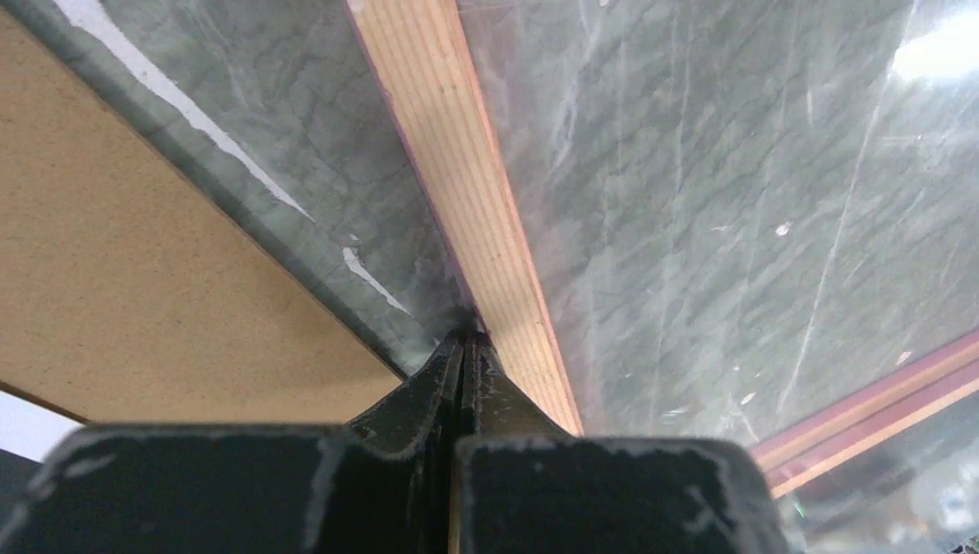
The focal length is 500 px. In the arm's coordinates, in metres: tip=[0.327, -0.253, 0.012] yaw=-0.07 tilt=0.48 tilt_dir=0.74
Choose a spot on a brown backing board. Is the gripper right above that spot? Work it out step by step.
Brown backing board: pixel (164, 329)
Where the gripper would land: (465, 334)
Offset right in the picture ≈ -0.074 m
Offset up in the picture ≈ 0.023 m
Picture right, in the arm's axes = (cos(yaw), sin(yaw)) = (cos(-0.07), sin(-0.07)) = (0.998, -0.070)
Picture up, in the arm's axes = (-sin(yaw), cos(yaw)) = (0.070, 0.998)
Move = offset right × picture right + offset up × picture up = -0.074 × (0.998, -0.070) + 0.023 × (0.070, 0.998) = (-0.072, 0.028) m
New position = tip + move = (0.327, -0.253) + (-0.072, 0.028) = (0.255, -0.225) m
Distance to move = √((-0.072)² + 0.028²) = 0.077 m
Lined up (within 0.02 m)? 0.077 ≥ 0.02, so no
